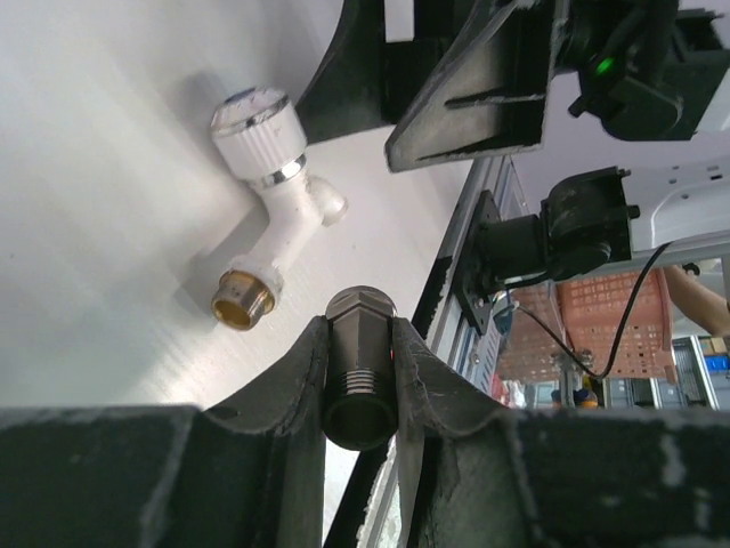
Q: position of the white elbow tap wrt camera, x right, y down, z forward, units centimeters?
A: (-4.6, -5.9, 18.4)
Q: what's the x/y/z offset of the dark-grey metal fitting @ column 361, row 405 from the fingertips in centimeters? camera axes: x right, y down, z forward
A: (0.0, 1.5, -3.6)
